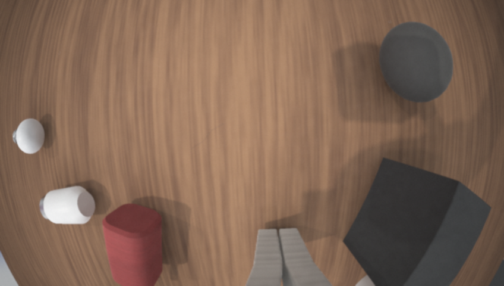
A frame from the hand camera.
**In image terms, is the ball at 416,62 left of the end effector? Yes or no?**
No

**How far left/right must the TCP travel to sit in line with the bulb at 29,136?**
Left by 16 cm

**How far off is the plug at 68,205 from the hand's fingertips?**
12 cm

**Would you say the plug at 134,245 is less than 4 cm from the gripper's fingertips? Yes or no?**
No

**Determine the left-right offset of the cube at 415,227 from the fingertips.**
Right by 5 cm

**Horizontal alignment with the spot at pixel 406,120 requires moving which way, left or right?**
Right

